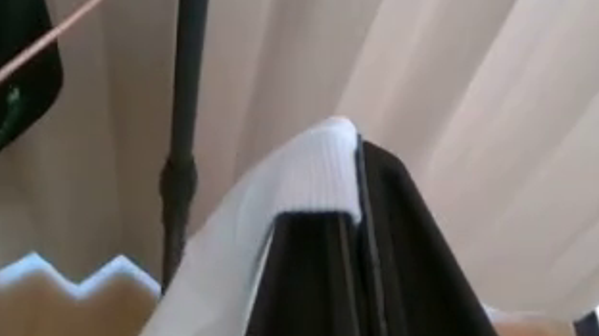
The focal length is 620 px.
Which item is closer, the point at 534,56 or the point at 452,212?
the point at 534,56

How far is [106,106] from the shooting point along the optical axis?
98.1 cm

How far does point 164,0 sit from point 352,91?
0.299 meters

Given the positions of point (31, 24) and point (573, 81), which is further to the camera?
point (573, 81)

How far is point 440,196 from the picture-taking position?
1.132 m

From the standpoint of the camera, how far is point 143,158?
3.444 ft

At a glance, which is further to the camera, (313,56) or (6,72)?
(313,56)

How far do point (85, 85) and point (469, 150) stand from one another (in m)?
0.613

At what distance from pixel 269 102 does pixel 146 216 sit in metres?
0.389

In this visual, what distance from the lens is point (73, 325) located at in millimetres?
1319

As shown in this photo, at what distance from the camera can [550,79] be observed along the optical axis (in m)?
0.890

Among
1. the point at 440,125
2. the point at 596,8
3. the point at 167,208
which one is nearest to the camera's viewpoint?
the point at 167,208

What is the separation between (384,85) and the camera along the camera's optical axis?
2.999 feet

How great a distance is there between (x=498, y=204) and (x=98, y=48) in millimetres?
744

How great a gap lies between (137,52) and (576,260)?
1.001 metres

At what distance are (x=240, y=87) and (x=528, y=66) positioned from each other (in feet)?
1.365

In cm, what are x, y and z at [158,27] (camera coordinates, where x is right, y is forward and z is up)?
(-18.4, 81.6, 18.1)

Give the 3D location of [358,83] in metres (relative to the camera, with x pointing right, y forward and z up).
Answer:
(0.084, 0.911, 0.122)

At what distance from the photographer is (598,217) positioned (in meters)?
1.185

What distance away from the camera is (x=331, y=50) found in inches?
33.91

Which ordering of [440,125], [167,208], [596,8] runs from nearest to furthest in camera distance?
[167,208], [596,8], [440,125]

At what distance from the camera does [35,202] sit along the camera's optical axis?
1.115 m

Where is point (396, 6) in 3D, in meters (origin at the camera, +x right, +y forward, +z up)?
(0.123, 0.801, 0.204)
